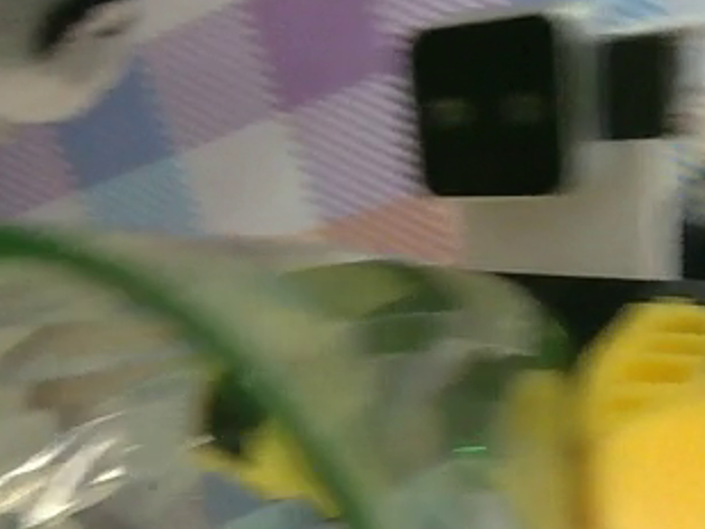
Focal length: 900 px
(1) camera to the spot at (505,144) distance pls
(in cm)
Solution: 22.3 cm
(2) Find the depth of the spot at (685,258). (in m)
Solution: 0.279 m
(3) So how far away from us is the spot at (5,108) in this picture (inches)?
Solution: 18.7 in
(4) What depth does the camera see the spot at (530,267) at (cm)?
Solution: 23.5 cm
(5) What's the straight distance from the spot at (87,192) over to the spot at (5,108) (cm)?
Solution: 23.1 cm
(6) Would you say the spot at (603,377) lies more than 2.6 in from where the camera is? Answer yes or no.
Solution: yes
